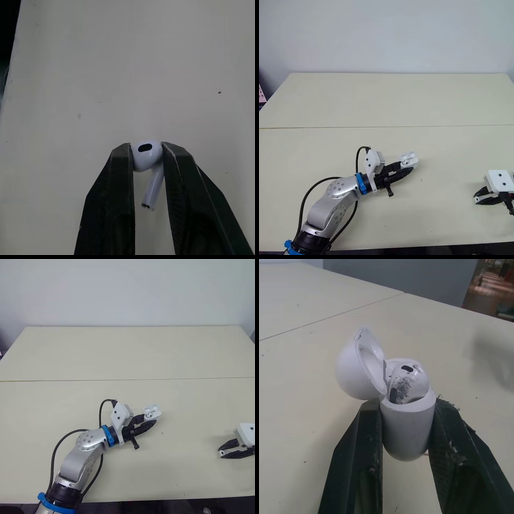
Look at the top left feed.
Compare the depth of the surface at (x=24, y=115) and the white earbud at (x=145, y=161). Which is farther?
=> The farther one is the surface at (x=24, y=115).
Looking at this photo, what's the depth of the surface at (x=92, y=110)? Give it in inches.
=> Roughly 5.3 inches.
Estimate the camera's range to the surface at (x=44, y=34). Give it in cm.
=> 15.1 centimetres from the camera.
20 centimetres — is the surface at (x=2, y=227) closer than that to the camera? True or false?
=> true
